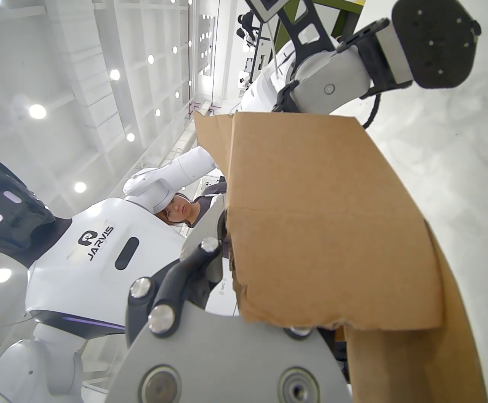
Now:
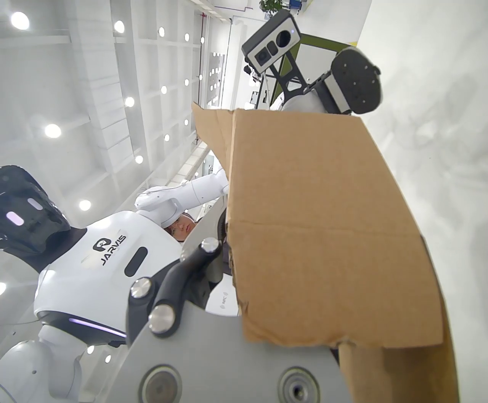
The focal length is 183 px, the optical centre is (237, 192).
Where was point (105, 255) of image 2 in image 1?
[92, 250]
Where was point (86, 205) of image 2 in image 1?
[81, 188]
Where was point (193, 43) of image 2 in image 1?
[180, 5]
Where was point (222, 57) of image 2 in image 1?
[212, 19]
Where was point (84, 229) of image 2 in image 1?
[70, 220]
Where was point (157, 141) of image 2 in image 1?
[148, 117]
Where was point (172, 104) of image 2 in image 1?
[161, 76]
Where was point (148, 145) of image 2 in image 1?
[138, 122]
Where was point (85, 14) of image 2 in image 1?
out of view
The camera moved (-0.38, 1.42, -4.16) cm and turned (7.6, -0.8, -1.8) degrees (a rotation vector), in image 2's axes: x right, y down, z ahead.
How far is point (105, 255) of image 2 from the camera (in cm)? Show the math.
Same point in image 1: (92, 250)
Lens distortion: too large to triangulate
Estimated depth ≈ 35.7 cm
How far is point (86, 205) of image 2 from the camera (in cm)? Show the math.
Same point in image 1: (81, 188)
Lens distortion: too large to triangulate
Estimated depth ≈ 413.0 cm
